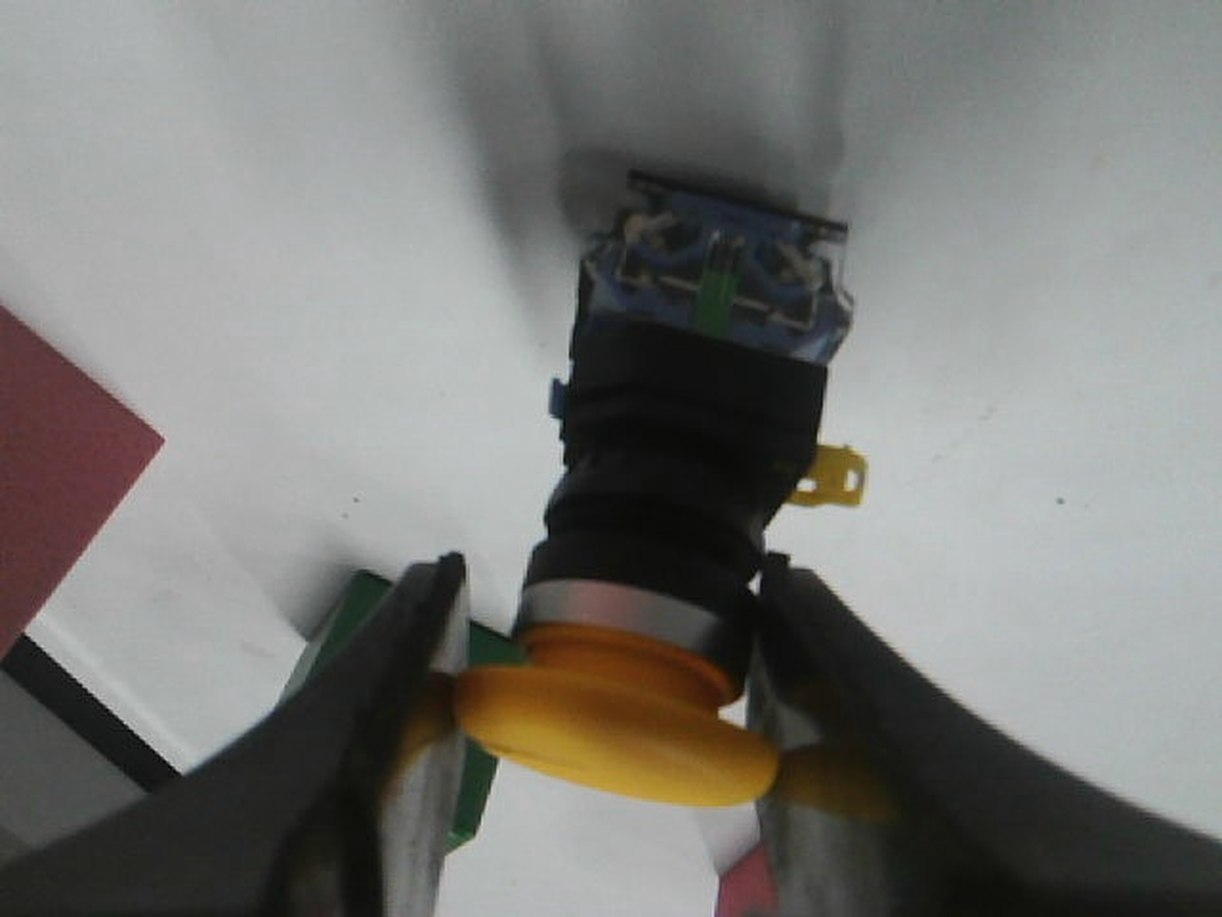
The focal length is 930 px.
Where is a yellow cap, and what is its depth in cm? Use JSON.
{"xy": [608, 711], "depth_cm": 9.1}
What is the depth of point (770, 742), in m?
0.110
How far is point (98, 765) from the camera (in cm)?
33.2
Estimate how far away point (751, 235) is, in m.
0.127
